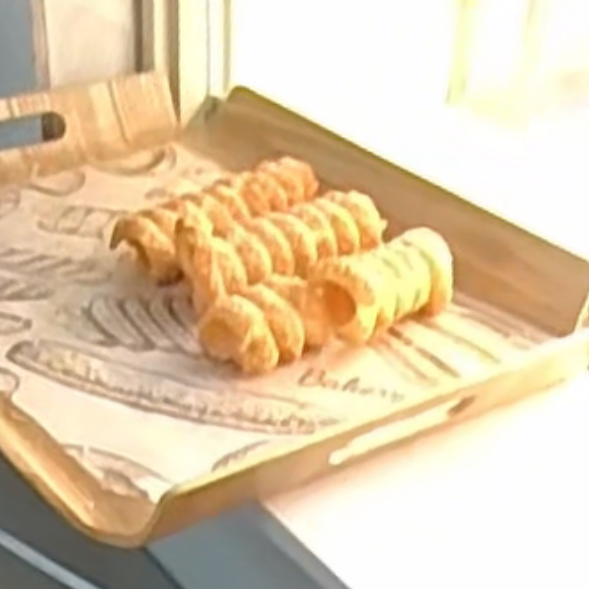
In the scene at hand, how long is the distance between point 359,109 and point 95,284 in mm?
374

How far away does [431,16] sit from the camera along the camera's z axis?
95.8cm

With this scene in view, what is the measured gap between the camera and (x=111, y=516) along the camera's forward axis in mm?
475

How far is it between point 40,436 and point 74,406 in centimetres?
3.0

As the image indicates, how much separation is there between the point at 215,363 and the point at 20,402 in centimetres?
10.0

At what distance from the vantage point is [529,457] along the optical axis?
0.55 metres

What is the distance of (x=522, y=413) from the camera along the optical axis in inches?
22.55

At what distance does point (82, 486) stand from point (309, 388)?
0.423 feet

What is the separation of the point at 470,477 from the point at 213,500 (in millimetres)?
133

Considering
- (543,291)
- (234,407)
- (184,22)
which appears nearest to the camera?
(234,407)

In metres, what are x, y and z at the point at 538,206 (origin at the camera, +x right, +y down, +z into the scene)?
(0.176, -0.063, 0.868)

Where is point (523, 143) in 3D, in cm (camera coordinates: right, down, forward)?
(18.2, -11.9, 95.7)

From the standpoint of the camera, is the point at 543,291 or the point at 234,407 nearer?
the point at 234,407

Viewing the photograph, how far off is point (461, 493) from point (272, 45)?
18.76 inches

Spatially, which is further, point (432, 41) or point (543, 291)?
point (432, 41)

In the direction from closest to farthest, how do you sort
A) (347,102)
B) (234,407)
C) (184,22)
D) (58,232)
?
1. (234,407)
2. (58,232)
3. (184,22)
4. (347,102)

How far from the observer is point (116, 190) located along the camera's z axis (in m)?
0.77

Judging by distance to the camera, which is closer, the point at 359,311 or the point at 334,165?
the point at 359,311

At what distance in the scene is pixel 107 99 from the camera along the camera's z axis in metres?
0.84

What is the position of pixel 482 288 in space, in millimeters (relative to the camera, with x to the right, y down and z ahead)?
(106, -3, 673)

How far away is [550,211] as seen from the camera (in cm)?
86.1

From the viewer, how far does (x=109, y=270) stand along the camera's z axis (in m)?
0.67

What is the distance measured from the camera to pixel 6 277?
66.2 centimetres
